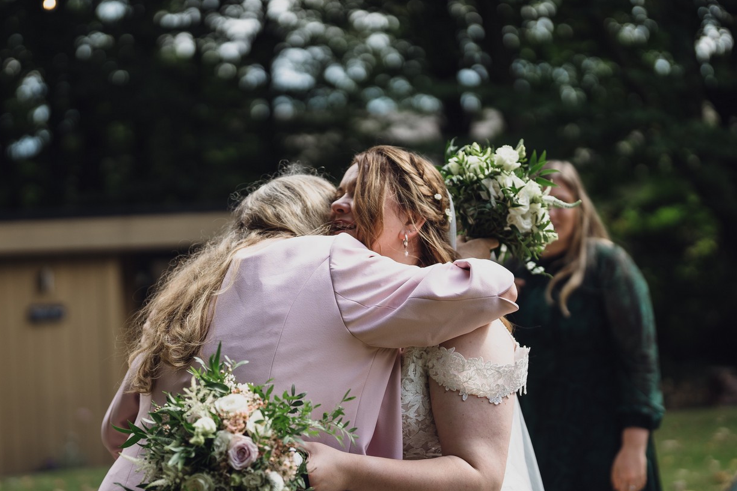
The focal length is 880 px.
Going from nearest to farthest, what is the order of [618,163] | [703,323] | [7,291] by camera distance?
[7,291], [618,163], [703,323]

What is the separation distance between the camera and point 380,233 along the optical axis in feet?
8.01

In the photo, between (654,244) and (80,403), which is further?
(654,244)

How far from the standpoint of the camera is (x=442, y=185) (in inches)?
103

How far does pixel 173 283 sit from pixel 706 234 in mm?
15041

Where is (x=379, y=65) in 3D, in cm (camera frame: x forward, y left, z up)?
(1518, -18, 312)

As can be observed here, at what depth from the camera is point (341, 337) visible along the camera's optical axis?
84.3 inches

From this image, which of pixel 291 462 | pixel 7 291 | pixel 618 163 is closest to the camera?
pixel 291 462

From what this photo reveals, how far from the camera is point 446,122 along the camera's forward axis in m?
16.4

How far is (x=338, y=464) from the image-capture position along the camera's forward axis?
6.85ft

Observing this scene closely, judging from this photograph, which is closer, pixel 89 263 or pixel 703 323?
pixel 89 263

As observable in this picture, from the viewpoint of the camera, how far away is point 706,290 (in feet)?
51.4

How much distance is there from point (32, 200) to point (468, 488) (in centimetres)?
1444

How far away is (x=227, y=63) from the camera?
50.4ft

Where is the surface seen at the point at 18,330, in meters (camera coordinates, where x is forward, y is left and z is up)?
(10.83, 4.40, -1.07)

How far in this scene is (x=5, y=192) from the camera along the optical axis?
48.7 feet

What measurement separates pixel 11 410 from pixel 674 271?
11238 millimetres

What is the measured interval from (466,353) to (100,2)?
13351mm

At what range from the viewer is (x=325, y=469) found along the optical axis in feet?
6.76

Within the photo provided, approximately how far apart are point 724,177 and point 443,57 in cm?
487

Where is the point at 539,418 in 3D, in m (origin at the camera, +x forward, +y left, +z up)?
(4.22, -0.81, -0.82)

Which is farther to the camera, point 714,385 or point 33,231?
point 714,385

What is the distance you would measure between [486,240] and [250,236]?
0.96 m
